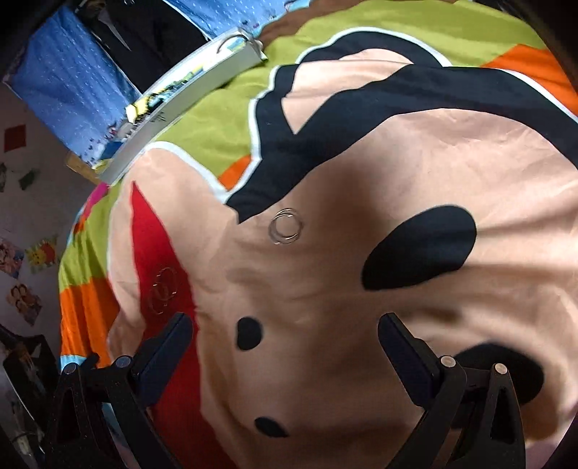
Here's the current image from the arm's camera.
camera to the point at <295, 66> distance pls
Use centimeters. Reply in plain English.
I'd estimate 18.8 cm.
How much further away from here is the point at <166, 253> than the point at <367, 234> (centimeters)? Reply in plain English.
9.7 cm farther.
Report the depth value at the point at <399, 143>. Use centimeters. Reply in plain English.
Estimated at 14.9 cm.
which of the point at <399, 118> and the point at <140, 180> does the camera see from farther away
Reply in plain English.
The point at <140, 180> is the farther one.
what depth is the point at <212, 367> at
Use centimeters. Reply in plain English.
It's about 17.1 cm away.
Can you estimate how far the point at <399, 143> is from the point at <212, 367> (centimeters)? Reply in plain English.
About 25.0 cm, straight-line.
